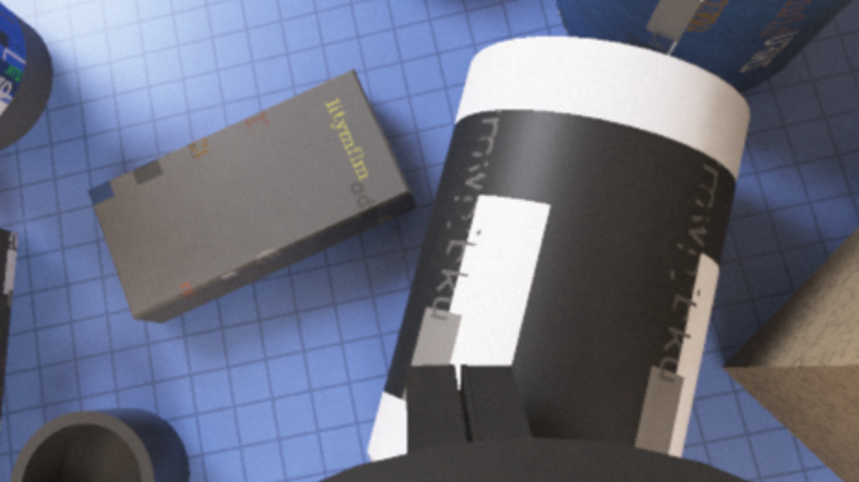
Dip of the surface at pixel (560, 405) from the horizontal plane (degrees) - 4 degrees
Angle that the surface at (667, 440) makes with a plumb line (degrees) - 36 degrees
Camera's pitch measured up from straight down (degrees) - 9 degrees
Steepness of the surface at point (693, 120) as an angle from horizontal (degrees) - 31 degrees
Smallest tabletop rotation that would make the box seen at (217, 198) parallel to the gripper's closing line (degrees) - 23 degrees
